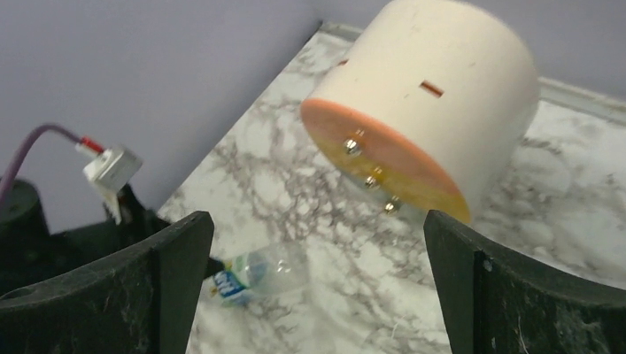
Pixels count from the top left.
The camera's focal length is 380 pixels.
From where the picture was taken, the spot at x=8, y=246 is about 33 cm away.
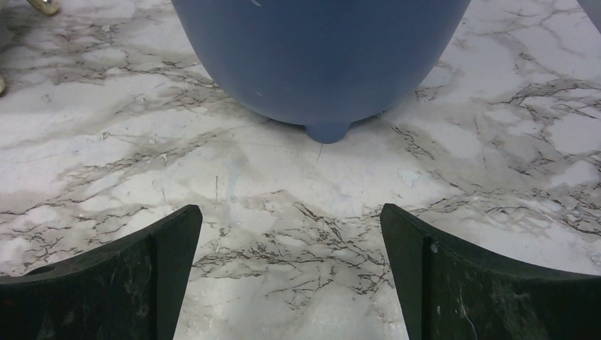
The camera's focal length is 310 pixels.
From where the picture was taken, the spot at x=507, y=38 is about 31 cm away.
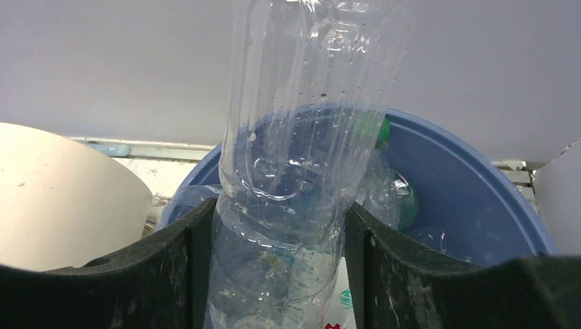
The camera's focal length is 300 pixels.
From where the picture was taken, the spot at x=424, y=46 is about 31 cm away.
